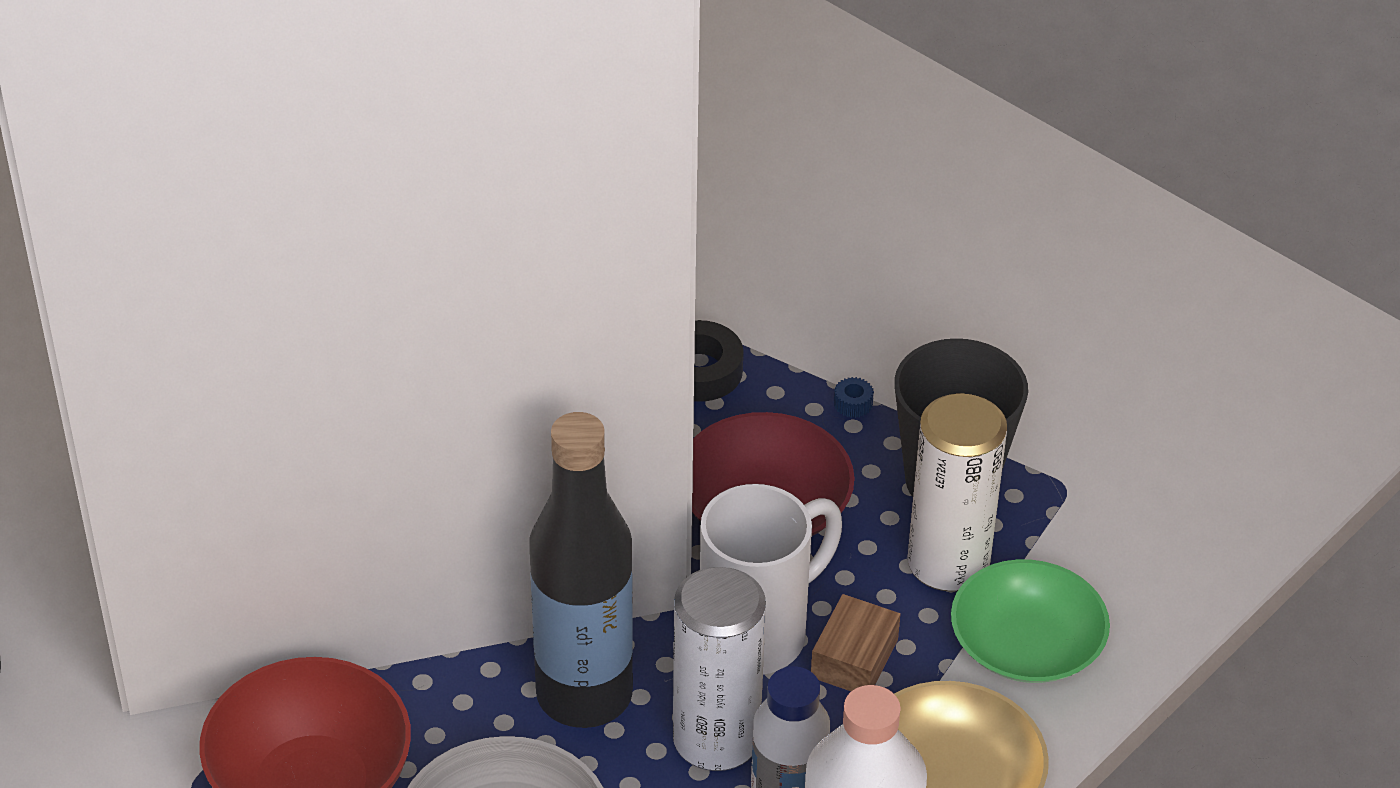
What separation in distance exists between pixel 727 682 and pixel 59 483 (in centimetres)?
50.4

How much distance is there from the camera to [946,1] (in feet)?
12.229

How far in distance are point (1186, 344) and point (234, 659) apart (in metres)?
0.699

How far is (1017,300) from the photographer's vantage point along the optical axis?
2038mm

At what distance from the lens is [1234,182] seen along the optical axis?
11.436 feet

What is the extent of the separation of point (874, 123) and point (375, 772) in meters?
0.698

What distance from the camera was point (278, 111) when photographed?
4.824 feet

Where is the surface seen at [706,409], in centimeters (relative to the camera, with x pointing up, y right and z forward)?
(-1.1, 0.4, 195.7)

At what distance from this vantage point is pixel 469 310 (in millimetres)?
1603

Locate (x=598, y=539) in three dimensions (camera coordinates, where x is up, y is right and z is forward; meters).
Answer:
(-0.084, -0.058, 1.659)

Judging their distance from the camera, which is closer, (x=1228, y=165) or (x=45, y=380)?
(x=45, y=380)

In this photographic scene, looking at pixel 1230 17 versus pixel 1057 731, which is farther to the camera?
pixel 1230 17

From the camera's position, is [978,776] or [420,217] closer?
[420,217]

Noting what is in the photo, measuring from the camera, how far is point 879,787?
5.085 ft

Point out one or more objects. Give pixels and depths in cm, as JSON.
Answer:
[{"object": "can", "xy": [956, 489], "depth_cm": 177.3}, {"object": "bottle", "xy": [581, 584], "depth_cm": 167.0}]

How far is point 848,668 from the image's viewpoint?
5.819 ft

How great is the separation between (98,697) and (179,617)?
0.334 feet

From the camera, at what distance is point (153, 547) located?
1670 mm
